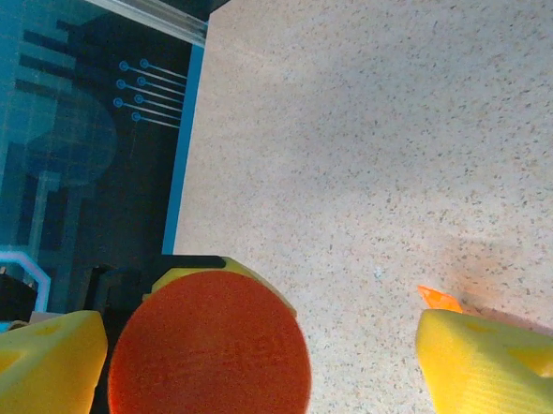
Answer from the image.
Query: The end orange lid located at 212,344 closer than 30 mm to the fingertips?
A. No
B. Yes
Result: B.
